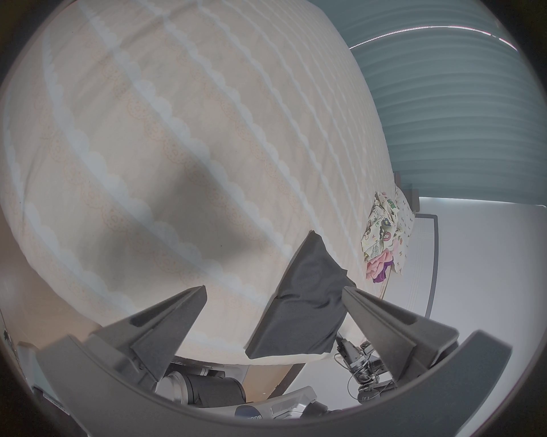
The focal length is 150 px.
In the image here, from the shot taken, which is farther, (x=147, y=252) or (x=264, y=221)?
(x=264, y=221)

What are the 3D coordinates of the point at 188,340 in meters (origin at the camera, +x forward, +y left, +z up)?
(0.119, 0.092, -0.133)

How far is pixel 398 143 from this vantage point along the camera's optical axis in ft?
3.606

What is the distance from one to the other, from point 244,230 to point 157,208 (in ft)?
0.292

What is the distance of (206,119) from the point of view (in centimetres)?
12.5

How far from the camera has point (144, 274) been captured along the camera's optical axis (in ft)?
0.318

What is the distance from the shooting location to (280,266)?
201mm

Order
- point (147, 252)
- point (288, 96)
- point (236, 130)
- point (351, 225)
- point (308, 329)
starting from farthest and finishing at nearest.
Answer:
point (351, 225), point (308, 329), point (288, 96), point (236, 130), point (147, 252)

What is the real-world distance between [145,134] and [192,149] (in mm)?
46

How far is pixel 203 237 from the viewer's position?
0.132 m

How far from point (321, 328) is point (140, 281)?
348mm

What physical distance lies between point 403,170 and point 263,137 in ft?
6.288

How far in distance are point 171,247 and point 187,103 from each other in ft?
0.454

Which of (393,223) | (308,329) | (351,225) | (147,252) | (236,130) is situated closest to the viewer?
(147,252)

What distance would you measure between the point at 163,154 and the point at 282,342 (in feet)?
0.988

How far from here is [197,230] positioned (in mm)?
129

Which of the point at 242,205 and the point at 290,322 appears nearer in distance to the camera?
the point at 242,205

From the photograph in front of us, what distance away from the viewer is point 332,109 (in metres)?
0.290

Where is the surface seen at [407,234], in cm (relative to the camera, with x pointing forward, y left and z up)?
(104.5, -122.9, -14.1)

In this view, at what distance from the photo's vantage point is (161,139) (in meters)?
0.101

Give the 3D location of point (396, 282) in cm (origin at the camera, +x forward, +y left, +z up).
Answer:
(98.4, -107.7, -55.7)

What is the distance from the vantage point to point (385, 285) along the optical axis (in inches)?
39.34

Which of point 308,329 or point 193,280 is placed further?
point 308,329
